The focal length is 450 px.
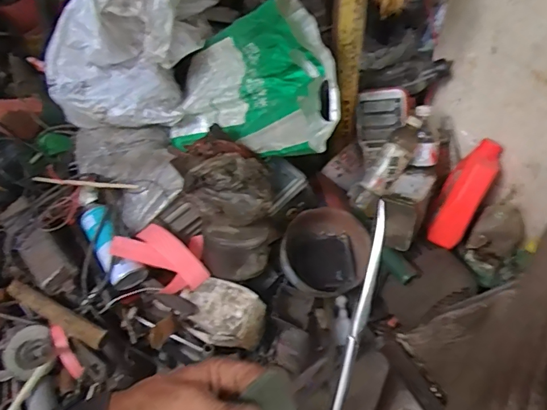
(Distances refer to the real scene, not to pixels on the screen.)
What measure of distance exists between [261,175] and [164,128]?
1.097 feet

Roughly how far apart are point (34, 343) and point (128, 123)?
50.0 cm

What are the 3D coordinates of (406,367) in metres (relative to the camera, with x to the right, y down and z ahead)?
(0.145, 0.177, 0.491)

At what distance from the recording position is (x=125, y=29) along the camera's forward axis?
0.98 meters

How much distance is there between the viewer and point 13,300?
1.00m

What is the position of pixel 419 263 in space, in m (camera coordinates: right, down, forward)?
(0.290, 0.117, 0.894)

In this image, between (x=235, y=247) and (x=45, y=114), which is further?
(x=45, y=114)

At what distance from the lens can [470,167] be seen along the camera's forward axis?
2.884 ft

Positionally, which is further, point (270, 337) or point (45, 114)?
point (45, 114)

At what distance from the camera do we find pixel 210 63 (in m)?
1.05

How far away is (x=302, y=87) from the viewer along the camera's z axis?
0.84 m

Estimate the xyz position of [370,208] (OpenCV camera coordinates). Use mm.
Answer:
(208, 7, 968)

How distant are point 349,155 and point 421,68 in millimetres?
252

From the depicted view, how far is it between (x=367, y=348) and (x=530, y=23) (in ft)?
2.23

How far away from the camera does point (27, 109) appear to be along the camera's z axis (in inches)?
52.82

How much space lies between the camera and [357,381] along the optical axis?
92.2cm

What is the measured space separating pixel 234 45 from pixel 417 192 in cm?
47.8

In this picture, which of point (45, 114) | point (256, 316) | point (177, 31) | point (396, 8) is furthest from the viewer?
point (45, 114)

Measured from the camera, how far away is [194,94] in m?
1.03

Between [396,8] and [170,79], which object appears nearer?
[396,8]

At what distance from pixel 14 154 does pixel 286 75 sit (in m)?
0.80

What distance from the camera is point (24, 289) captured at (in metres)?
1.02

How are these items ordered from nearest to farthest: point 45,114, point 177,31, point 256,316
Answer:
point 256,316, point 177,31, point 45,114
